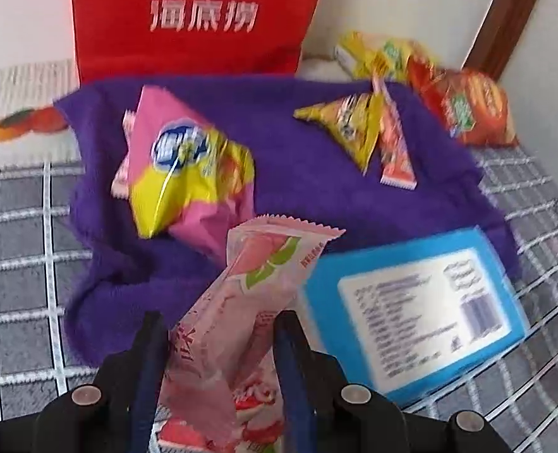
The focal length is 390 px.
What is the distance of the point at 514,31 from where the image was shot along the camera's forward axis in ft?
1.860

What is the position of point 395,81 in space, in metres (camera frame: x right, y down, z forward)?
(0.138, -0.164, 0.411)

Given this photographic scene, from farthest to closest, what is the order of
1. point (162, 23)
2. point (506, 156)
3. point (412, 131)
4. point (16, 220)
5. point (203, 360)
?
point (506, 156)
point (412, 131)
point (162, 23)
point (16, 220)
point (203, 360)

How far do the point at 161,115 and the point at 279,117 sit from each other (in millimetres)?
151

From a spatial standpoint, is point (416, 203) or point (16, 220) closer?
point (16, 220)

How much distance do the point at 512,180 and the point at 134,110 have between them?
0.446 meters

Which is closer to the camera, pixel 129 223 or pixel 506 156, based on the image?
pixel 129 223

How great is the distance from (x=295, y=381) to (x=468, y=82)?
18.16 inches

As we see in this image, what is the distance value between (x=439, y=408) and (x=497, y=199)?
0.265 metres

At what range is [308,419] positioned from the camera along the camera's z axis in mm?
73

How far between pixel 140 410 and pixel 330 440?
41 millimetres

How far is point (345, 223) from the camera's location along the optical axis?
11.96 inches

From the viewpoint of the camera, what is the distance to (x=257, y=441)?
17.6 centimetres

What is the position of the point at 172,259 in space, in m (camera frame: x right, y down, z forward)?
(-0.067, 0.021, 0.239)

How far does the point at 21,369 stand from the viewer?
0.171 m

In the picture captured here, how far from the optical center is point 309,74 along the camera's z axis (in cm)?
45.5

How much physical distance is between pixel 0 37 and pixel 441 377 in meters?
0.497

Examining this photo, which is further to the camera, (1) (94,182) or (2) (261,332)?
(1) (94,182)

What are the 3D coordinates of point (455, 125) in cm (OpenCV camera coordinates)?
(20.7, -11.3, 40.3)

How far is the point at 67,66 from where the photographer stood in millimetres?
356

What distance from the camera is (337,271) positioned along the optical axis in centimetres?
20.1

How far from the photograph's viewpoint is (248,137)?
332mm

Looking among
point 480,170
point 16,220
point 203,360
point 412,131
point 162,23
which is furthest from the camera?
point 412,131
